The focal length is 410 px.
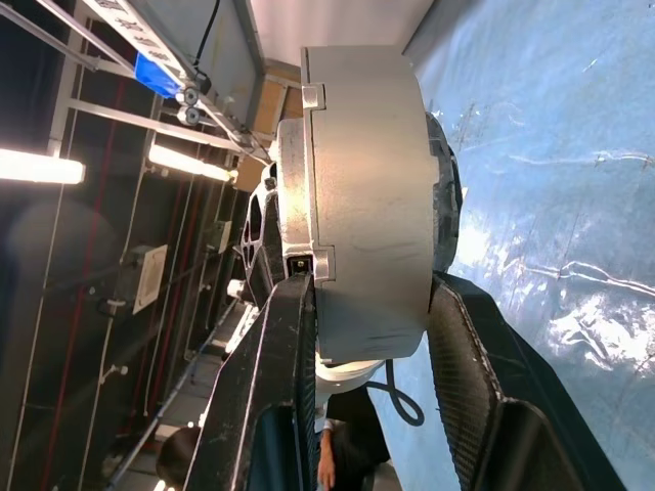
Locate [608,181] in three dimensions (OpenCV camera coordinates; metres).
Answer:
(0.156, -0.038, 0.217)

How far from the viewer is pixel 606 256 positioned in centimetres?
20.3

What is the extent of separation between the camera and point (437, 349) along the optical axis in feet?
0.283

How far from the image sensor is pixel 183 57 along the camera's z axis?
604 mm

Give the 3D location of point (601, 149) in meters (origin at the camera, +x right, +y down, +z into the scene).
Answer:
(0.161, -0.059, 0.231)

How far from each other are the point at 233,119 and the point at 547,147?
891 mm

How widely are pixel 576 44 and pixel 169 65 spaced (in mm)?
541

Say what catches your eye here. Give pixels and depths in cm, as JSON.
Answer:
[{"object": "motor housing", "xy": [368, 195], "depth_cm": 8.6}]

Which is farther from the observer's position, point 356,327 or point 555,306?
point 555,306

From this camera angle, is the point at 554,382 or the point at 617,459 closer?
the point at 554,382

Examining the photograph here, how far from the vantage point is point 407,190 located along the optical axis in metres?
0.086

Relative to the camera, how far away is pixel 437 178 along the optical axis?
87 millimetres

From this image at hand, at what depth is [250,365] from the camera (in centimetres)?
6.7

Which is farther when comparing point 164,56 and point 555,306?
point 164,56

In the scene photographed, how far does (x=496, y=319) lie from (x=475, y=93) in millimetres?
464

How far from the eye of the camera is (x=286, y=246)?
0.317 feet

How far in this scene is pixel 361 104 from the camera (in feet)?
0.300

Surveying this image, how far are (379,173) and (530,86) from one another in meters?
0.331
